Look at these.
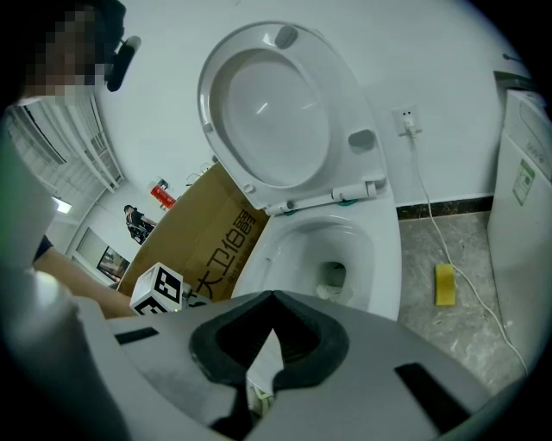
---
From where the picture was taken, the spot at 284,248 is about 0.40 metres away.
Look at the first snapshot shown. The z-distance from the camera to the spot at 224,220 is 0.44 metres.
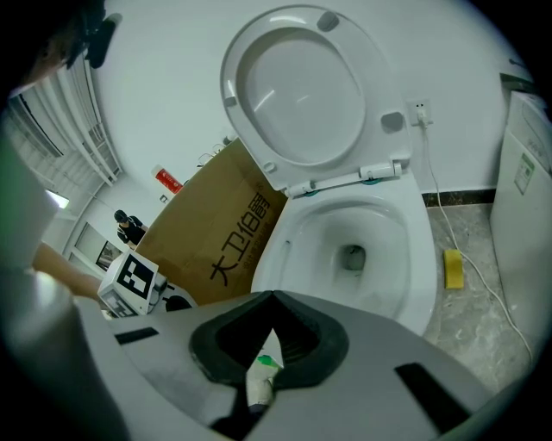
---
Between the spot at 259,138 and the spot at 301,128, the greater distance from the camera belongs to the spot at 259,138.
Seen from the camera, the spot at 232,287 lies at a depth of 0.38 metres.
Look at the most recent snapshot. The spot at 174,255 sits 0.27 metres from the camera.
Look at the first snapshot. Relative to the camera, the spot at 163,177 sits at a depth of 1.13 metres.
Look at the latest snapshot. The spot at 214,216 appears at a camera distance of 0.36 metres.
